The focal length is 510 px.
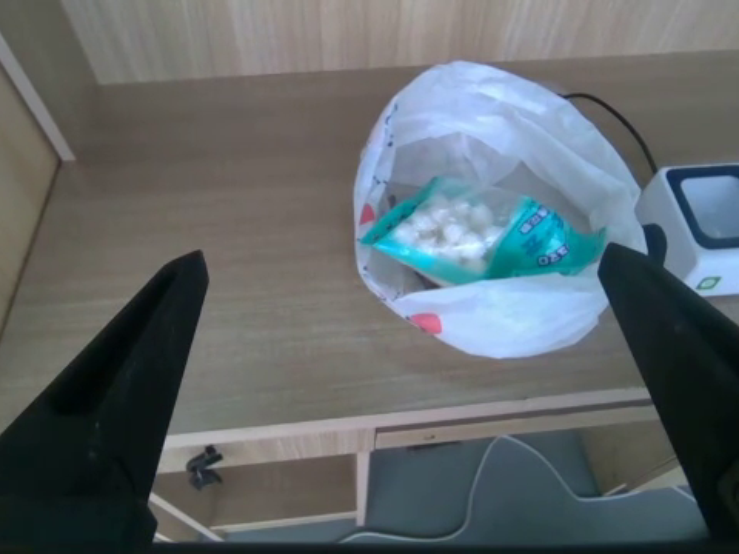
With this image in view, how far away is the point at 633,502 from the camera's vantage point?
3.410 feet

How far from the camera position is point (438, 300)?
37.8 centimetres

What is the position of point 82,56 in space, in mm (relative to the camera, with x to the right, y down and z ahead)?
(-339, -261, 589)

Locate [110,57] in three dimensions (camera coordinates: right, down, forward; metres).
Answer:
(-0.314, -0.265, 0.605)

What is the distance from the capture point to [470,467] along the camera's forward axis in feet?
3.489

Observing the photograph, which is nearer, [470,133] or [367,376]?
[367,376]

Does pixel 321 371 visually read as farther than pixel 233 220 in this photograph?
No

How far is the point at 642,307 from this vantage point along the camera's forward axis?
0.108 m

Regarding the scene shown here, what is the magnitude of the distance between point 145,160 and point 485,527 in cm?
90.6

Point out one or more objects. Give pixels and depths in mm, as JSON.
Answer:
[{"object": "scanner", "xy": [719, 228], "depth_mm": 454}]

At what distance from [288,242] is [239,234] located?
50 mm

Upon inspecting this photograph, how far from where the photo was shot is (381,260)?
43.7 centimetres

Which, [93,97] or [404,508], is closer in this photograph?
[93,97]

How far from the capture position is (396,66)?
66.4 cm

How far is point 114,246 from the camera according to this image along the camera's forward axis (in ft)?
1.603

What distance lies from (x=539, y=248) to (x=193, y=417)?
1.044 ft

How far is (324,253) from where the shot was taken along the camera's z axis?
49.1cm

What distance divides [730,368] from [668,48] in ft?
2.536
